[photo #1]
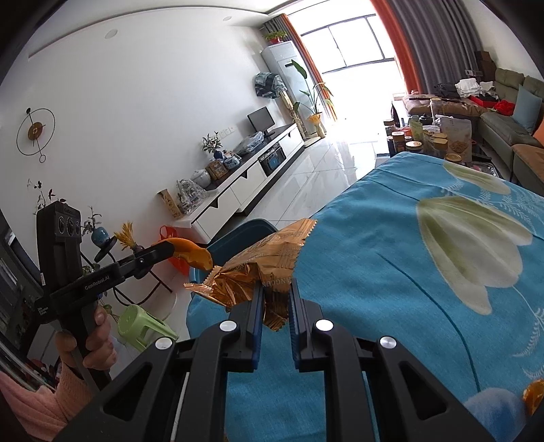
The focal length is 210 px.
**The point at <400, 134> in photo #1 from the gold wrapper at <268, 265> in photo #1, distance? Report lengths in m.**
0.992 metres

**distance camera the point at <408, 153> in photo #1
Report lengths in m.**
0.289 metres

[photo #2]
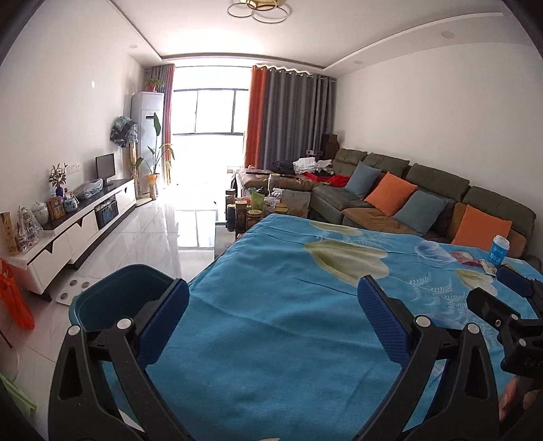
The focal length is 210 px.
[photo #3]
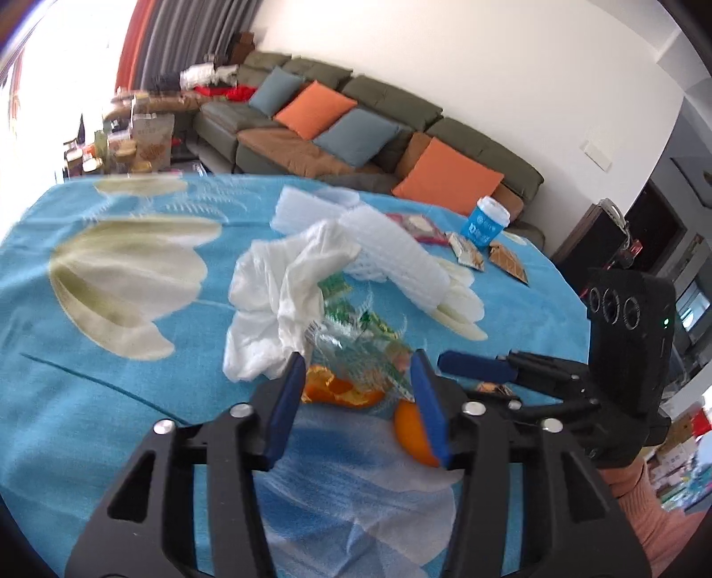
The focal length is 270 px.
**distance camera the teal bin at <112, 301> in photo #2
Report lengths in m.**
0.299 metres

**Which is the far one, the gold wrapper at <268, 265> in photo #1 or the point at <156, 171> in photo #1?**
The point at <156, 171> in photo #1

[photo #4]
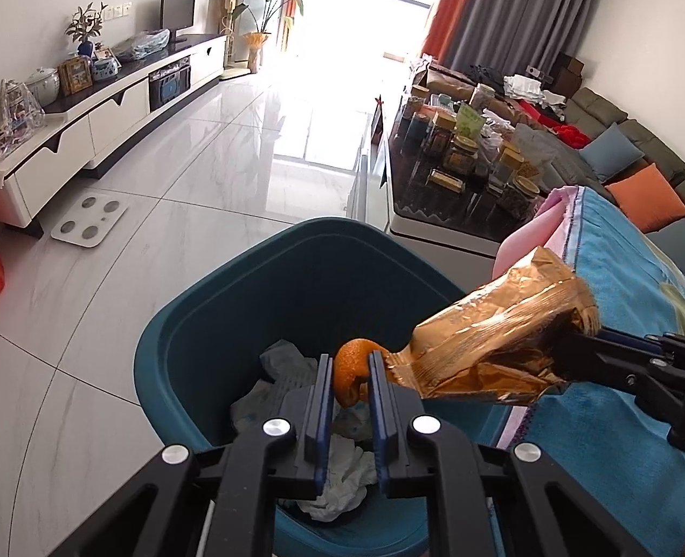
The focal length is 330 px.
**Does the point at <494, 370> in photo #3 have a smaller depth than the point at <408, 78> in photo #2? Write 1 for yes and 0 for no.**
1

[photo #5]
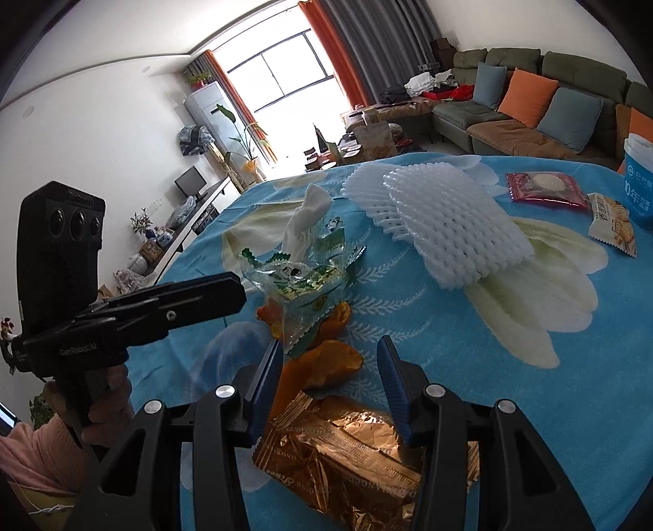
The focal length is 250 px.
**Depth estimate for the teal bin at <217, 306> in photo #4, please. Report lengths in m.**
0.201 metres

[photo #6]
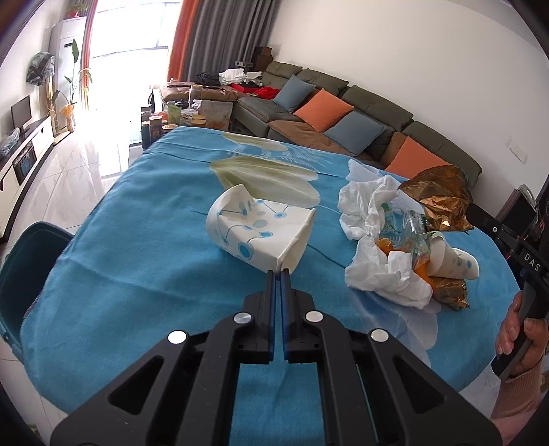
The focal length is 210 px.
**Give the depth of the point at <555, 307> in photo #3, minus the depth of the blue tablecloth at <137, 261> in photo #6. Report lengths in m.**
0.234 metres

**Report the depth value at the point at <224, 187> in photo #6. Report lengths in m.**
0.232 metres

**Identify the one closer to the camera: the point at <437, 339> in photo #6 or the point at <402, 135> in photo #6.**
The point at <437, 339> in photo #6

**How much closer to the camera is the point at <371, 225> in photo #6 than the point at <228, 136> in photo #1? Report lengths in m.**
1.853 metres

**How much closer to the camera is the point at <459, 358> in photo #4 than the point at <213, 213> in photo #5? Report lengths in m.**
2.106 metres

